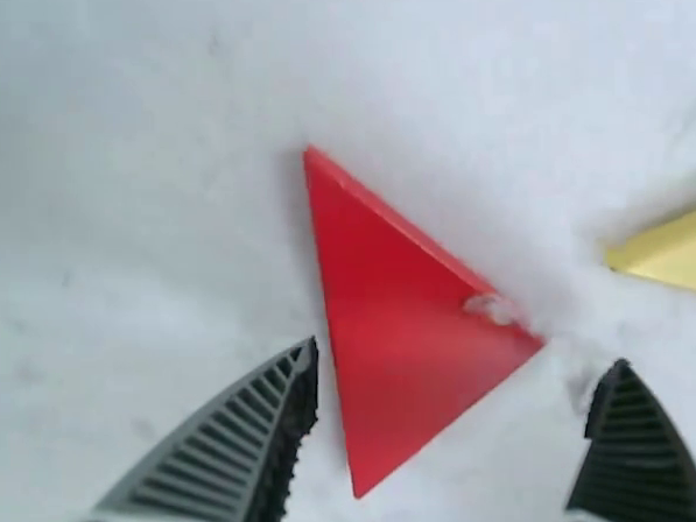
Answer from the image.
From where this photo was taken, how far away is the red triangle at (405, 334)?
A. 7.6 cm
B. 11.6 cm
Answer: B
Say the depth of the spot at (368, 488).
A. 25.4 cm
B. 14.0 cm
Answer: B
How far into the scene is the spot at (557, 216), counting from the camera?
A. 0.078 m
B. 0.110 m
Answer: B
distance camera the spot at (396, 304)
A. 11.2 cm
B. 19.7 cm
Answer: A
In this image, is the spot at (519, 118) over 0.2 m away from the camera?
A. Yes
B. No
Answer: B
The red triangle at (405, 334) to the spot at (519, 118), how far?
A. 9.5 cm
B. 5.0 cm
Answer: B
